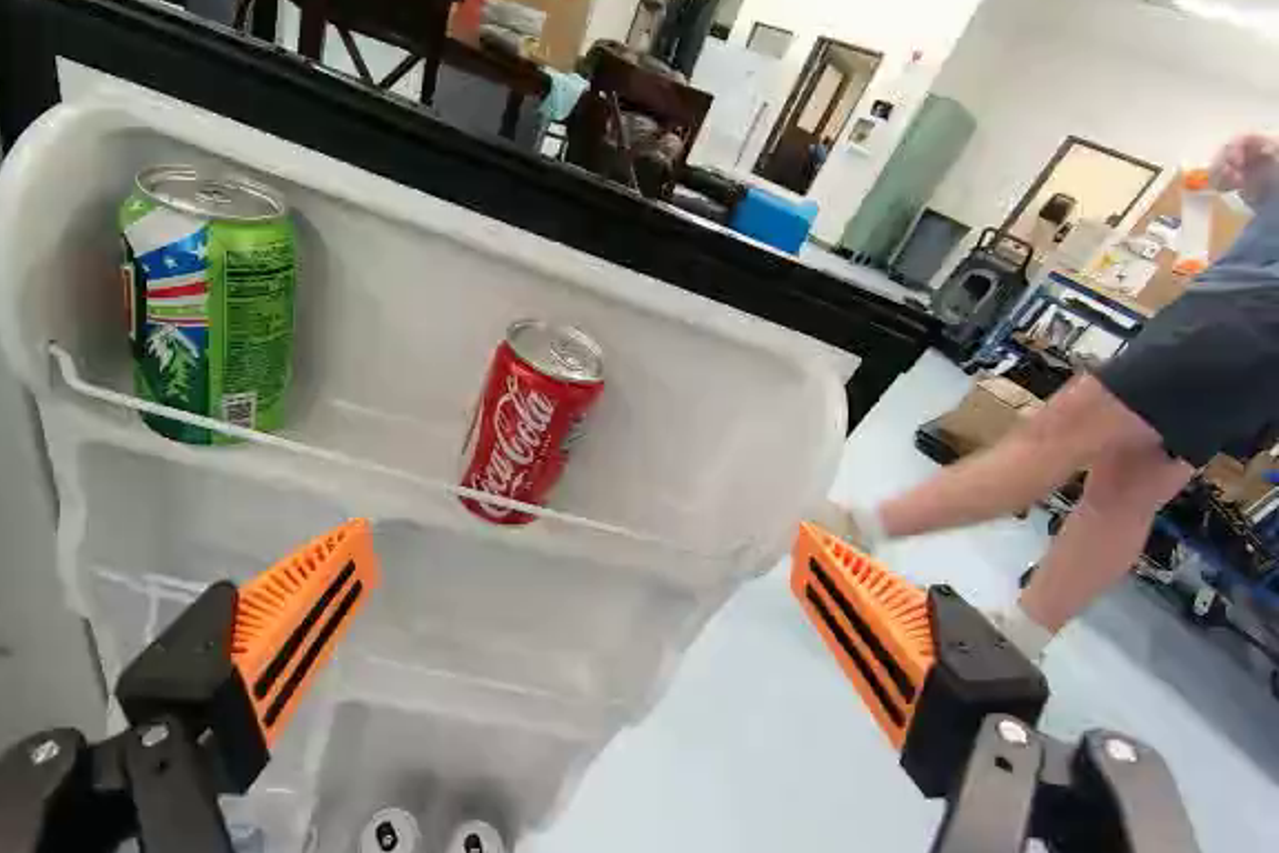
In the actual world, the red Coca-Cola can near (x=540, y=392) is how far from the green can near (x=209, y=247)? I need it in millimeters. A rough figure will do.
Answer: 142
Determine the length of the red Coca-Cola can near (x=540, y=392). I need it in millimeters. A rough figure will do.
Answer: 94
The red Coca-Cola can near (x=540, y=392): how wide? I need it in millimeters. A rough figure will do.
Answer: 52
